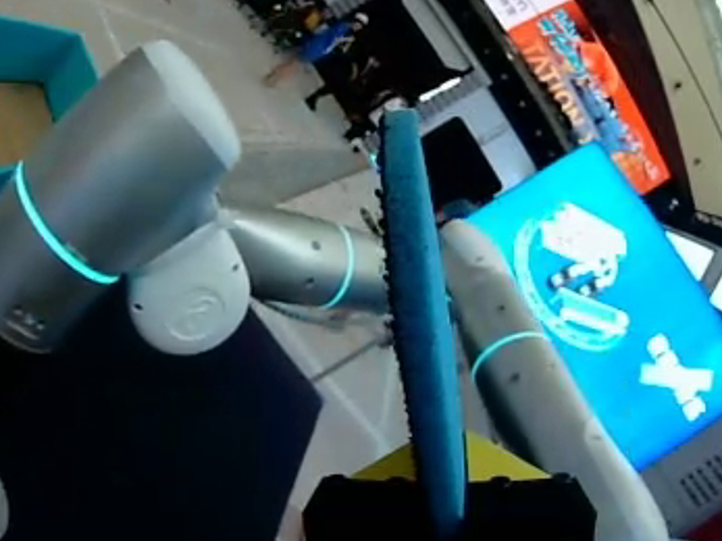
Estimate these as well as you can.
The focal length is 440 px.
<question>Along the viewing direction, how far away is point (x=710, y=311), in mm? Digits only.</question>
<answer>1062</answer>
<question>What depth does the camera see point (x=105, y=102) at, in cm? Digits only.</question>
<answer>18.8</answer>
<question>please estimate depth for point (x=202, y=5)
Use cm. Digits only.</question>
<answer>440.7</answer>
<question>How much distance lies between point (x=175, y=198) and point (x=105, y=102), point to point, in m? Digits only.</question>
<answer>0.066</answer>
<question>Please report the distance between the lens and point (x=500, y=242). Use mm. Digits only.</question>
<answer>1428</answer>
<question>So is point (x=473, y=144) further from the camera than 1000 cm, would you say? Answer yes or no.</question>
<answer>no</answer>
